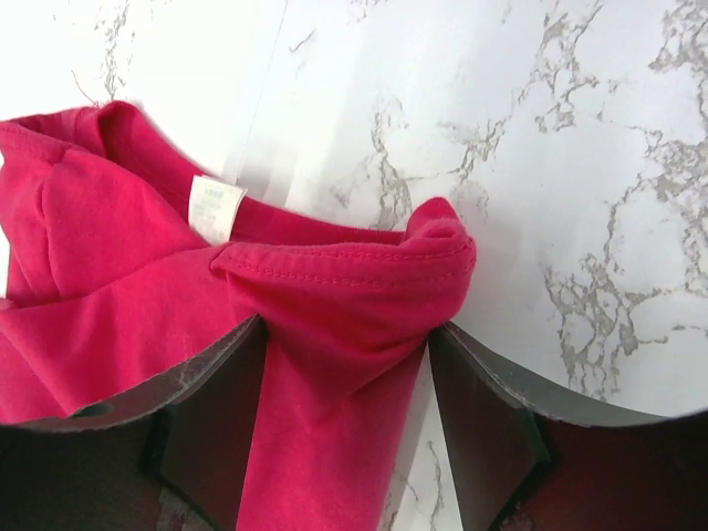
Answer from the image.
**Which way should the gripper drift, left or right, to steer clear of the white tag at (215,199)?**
right

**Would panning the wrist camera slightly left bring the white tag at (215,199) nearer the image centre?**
yes

